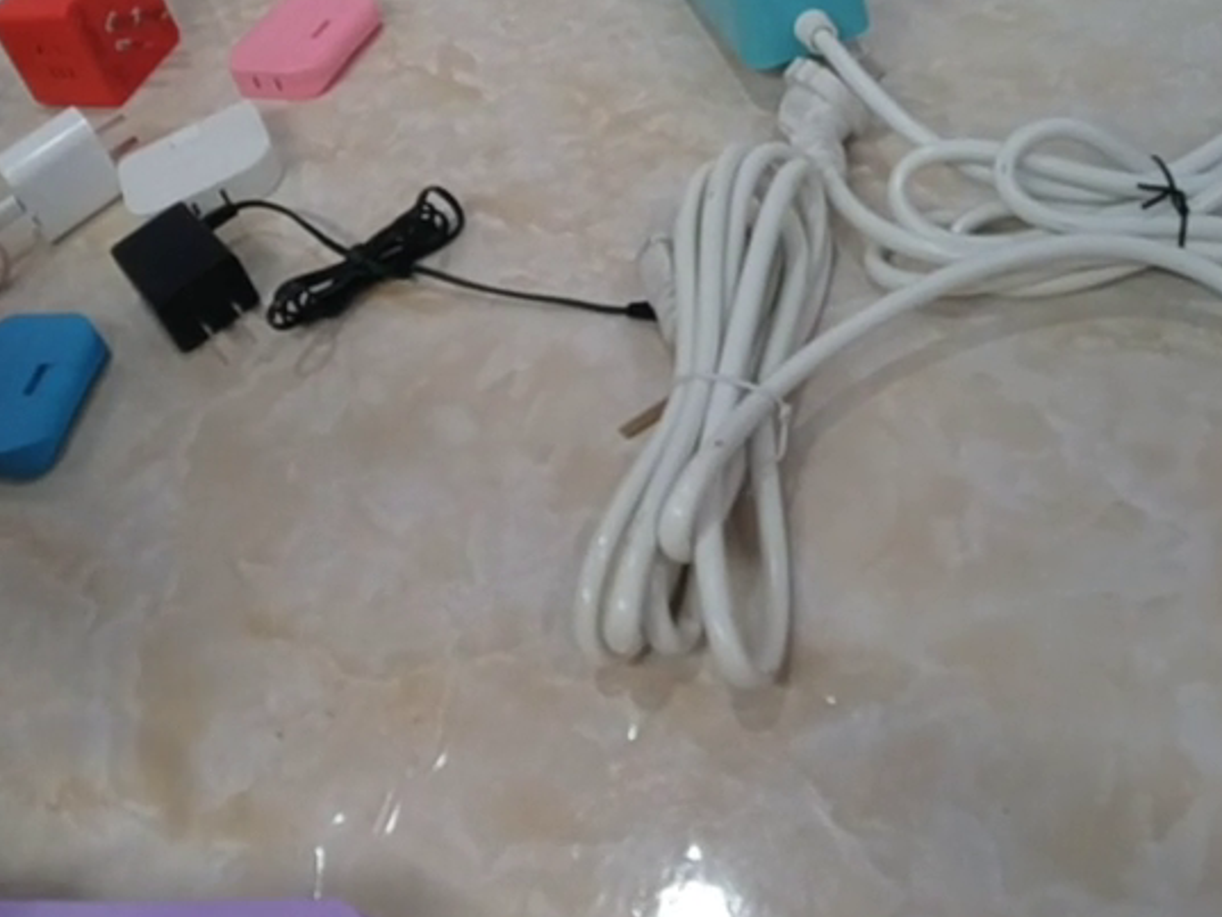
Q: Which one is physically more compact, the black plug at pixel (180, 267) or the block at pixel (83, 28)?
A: The black plug.
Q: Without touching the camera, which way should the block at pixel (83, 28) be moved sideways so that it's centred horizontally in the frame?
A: Right.
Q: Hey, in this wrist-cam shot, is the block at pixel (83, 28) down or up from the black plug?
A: Up.
